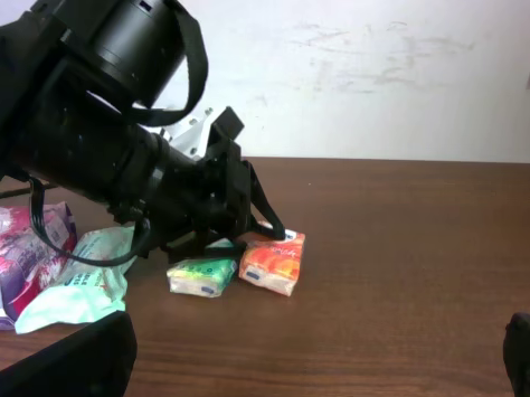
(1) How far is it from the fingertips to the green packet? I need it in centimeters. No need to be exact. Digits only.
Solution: 25
